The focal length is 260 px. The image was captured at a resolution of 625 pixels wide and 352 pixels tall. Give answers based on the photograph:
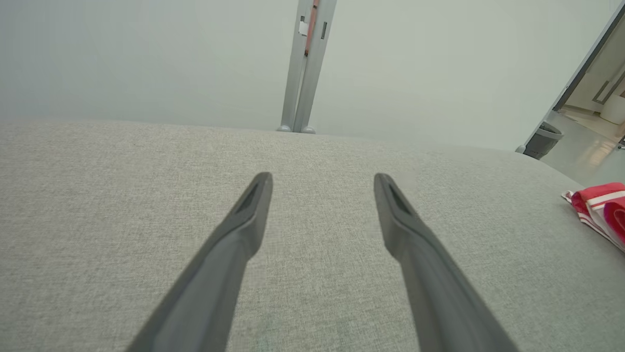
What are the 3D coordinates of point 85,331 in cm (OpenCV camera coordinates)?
(-12.6, 8.7, 13.6)

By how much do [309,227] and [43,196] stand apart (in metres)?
0.221

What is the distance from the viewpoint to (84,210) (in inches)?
7.69

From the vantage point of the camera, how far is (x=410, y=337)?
170 millimetres

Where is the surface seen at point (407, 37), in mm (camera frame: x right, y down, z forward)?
(244, -355, 619)

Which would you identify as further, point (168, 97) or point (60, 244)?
point (168, 97)

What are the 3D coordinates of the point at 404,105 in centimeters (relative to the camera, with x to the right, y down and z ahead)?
(28.1, -21.3, 74.5)

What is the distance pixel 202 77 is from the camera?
0.554 m

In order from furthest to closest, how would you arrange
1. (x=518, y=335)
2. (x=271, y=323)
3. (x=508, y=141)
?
(x=508, y=141) → (x=518, y=335) → (x=271, y=323)

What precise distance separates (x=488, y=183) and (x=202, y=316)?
1.366ft

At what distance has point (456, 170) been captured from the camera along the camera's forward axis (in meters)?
0.379

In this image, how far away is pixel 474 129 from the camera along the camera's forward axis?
885 mm

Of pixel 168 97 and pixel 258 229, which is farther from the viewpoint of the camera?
pixel 168 97

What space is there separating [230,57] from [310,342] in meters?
0.561

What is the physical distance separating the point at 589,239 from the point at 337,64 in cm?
56.3

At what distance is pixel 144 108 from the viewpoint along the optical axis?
56.2 centimetres

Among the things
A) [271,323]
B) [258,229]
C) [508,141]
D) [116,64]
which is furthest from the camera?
[508,141]

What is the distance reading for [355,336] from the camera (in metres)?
0.164

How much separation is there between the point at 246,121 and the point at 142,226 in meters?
0.488

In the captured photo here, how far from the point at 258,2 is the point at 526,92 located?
0.936m

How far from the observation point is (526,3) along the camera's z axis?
2.105 ft

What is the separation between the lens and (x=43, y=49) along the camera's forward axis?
0.447m

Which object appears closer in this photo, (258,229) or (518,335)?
(258,229)
